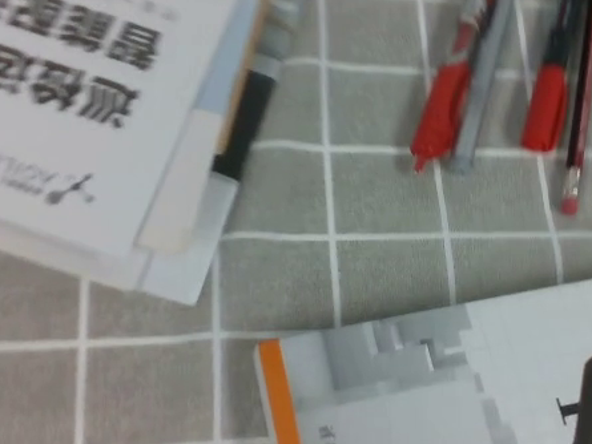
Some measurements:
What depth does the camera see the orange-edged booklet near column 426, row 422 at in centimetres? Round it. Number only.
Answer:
29
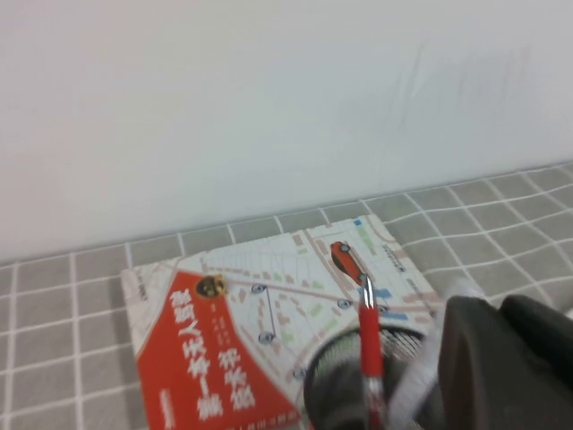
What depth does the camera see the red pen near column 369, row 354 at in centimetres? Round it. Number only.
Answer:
30
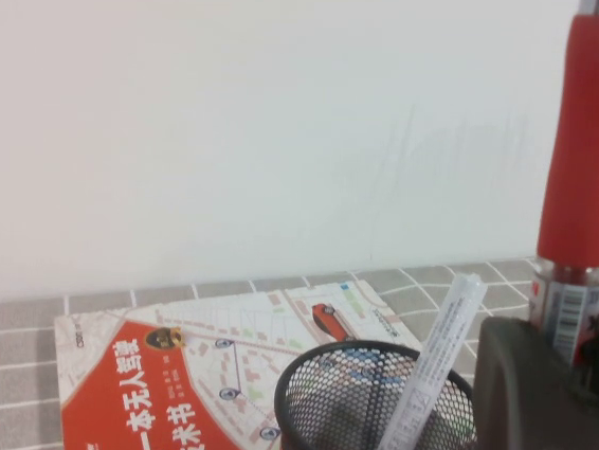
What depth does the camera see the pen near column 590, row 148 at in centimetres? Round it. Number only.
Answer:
9
